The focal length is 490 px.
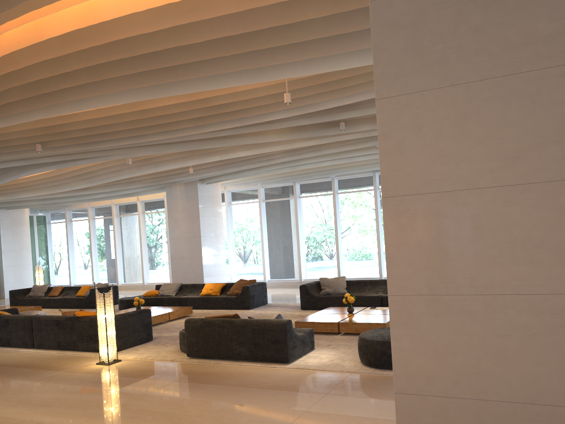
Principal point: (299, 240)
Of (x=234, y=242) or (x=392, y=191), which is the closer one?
(x=392, y=191)

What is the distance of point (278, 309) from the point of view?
11423 mm

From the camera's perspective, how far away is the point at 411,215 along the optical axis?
3.04m

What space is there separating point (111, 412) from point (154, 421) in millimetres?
639

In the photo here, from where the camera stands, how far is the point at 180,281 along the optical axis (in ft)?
50.6

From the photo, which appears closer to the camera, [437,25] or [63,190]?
[437,25]

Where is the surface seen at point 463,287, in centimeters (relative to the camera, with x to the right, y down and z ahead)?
(98, 28, 292)

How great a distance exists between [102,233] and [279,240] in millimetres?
8366

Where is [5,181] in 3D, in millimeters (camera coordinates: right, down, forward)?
(-7368, -1474, 12255)

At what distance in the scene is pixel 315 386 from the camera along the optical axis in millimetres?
5408

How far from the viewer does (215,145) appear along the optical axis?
9477 millimetres

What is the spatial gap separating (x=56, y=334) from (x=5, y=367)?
1.02m

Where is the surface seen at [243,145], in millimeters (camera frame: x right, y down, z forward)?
(-1198, -2013, 10395)

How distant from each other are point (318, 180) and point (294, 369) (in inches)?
415

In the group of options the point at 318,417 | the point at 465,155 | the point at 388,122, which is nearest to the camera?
the point at 465,155

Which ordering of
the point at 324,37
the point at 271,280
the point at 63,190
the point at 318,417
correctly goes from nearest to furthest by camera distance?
the point at 318,417
the point at 324,37
the point at 63,190
the point at 271,280

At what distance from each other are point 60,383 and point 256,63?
15.2 feet

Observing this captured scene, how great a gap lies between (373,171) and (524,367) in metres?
12.7

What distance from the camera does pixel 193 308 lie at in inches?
486

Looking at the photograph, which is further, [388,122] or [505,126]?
[388,122]

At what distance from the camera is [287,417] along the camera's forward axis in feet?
14.9

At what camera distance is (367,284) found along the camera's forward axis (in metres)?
11.1

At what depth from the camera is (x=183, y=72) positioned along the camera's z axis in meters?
5.71
